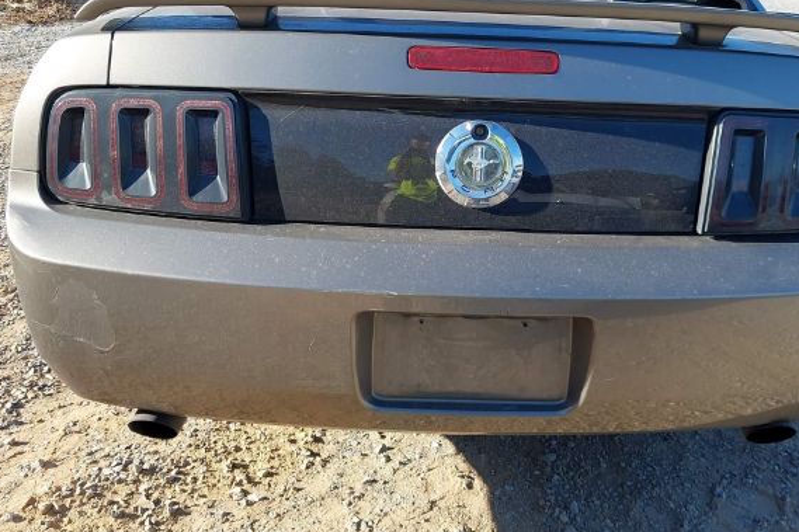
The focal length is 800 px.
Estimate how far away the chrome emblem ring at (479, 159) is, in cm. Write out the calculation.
Edge pixels: (433, 164), (524, 164)
Physical size ≈ 18.8 cm
Apparent size = 524 - 433 = 91 px
Distance = focal length · physical size / apparent size = 800 · 18.8 / 91 = 165.3 cm
